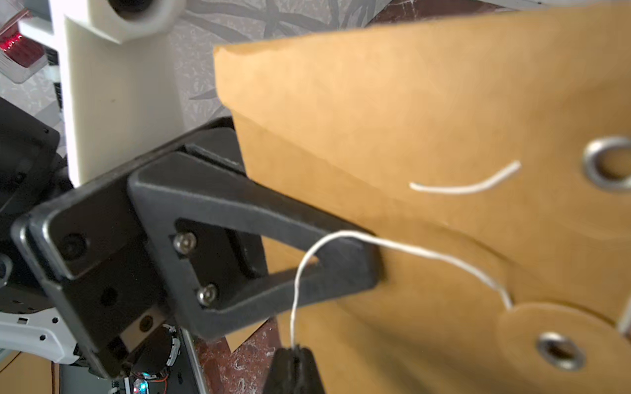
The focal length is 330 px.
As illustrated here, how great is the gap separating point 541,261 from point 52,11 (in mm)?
136

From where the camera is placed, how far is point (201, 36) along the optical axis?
0.586 metres

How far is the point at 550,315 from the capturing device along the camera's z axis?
0.072 metres

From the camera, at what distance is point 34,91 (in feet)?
1.620

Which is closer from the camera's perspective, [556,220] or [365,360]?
[556,220]

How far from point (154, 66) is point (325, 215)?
3.29 inches

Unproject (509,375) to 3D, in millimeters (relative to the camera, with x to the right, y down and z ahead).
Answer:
(46, 39, 86)

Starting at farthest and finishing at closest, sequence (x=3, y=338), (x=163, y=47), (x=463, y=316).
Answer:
(x=3, y=338) → (x=163, y=47) → (x=463, y=316)

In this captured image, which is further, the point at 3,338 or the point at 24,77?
the point at 24,77

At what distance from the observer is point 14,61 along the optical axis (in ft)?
1.267

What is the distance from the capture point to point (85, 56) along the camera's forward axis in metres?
0.098

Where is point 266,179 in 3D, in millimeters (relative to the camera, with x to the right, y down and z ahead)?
(-15, -5, 101)

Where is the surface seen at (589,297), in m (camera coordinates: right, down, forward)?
(0.050, 0.017, 0.067)

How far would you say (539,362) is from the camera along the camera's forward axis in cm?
7.8

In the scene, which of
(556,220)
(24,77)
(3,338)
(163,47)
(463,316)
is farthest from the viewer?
(24,77)

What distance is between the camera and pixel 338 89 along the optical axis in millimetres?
71

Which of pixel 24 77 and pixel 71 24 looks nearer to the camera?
pixel 71 24

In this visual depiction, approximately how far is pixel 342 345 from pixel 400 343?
0.023 m

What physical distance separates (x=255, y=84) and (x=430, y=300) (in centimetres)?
6.8

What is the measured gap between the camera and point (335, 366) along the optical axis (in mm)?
129

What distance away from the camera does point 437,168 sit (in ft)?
0.224

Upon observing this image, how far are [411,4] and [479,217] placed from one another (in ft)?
2.342

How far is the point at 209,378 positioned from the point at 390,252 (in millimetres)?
467
